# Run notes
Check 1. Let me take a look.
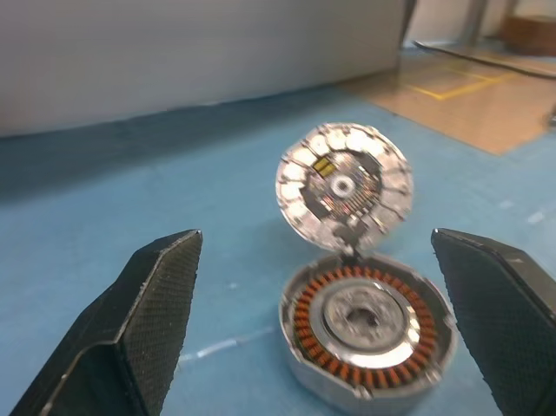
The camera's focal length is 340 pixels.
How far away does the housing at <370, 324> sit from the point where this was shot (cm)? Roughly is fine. about 18cm
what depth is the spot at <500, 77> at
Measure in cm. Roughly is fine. about 69cm
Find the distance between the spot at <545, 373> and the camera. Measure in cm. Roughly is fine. about 6cm
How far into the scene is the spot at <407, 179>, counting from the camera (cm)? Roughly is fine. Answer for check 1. about 21cm
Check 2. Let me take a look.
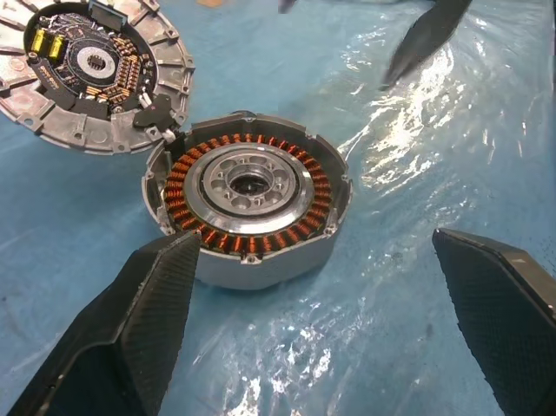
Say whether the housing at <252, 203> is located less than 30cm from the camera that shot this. yes
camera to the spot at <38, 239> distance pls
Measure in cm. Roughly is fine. about 17cm
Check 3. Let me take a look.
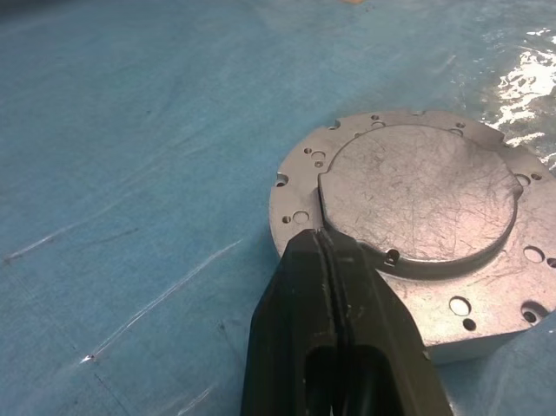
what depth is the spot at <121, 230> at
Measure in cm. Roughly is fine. about 17cm
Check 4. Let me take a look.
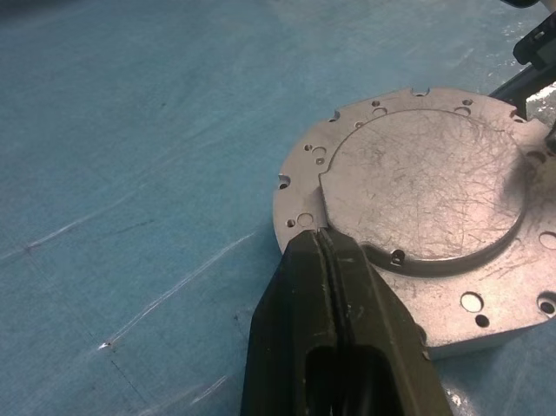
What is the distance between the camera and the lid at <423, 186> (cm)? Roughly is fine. about 11cm
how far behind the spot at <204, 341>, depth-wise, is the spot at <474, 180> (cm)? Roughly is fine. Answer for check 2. about 9cm
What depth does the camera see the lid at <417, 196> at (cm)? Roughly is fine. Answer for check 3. about 11cm
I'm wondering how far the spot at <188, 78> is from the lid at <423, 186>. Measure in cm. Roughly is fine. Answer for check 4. about 22cm
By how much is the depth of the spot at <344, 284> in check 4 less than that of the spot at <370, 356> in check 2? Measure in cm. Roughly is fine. 8cm
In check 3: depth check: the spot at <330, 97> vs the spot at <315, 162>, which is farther the spot at <330, 97>
